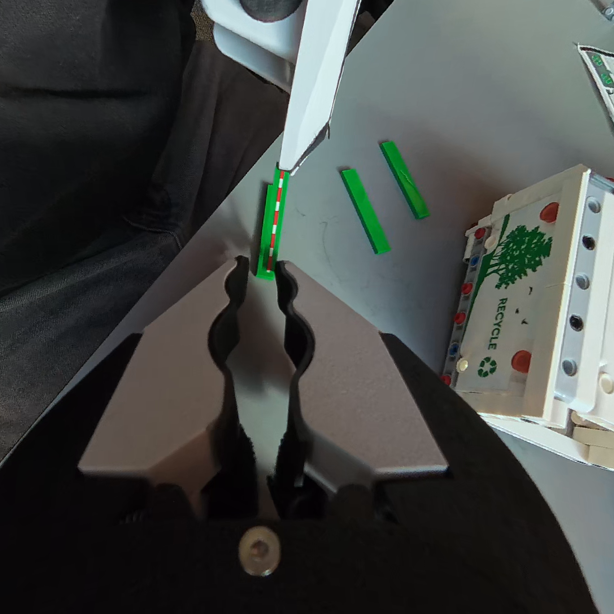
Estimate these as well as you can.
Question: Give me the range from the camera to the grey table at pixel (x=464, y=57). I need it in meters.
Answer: about 0.262 meters

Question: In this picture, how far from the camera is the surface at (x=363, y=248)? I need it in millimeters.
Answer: about 187 millimeters

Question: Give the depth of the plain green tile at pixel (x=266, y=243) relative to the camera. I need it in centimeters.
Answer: about 16.3 centimeters

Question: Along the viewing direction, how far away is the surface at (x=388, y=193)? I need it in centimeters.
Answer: about 20.3 centimeters

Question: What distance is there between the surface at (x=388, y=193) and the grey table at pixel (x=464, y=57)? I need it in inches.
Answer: about 5.6 inches

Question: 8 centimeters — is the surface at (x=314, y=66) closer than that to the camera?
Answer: no

